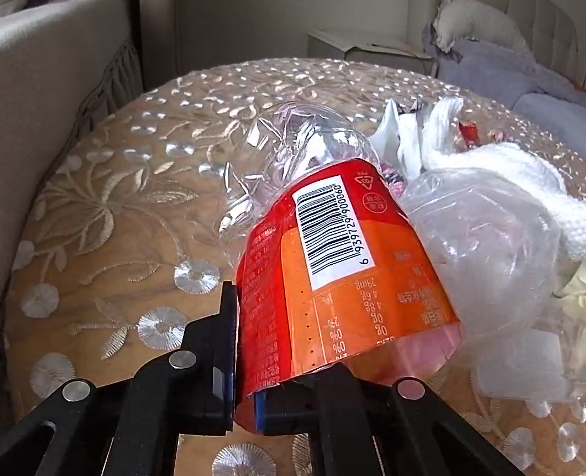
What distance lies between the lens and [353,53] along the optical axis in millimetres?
1120

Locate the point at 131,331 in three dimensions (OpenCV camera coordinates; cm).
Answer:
(-7.6, 4.7, 14.7)

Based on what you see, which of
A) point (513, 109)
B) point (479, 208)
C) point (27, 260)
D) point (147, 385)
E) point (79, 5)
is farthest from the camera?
point (513, 109)

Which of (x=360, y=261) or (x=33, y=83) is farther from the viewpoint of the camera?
(x=33, y=83)

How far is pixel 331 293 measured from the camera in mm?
71

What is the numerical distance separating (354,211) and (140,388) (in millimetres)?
64

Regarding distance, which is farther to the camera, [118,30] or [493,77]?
[493,77]

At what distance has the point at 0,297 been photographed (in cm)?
14.3

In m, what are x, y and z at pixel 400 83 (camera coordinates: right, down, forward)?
(0.184, -0.246, 0.497)

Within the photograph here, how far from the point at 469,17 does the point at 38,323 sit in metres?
1.740

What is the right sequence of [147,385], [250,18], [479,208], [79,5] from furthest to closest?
[250,18] → [79,5] → [479,208] → [147,385]

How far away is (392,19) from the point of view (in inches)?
54.11

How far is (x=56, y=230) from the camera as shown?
0.182 metres

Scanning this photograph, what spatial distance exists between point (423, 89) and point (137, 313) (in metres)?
0.534

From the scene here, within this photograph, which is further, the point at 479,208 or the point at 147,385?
the point at 479,208

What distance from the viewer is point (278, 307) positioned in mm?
77

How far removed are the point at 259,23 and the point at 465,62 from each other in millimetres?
878

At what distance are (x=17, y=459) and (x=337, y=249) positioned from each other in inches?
3.21

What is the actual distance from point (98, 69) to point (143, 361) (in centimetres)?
49.7

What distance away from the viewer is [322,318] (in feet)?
0.226

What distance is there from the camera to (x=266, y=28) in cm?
126.3

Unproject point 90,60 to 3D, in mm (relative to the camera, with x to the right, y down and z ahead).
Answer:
(-295, -265, 391)

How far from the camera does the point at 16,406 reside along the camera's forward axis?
10.2 centimetres
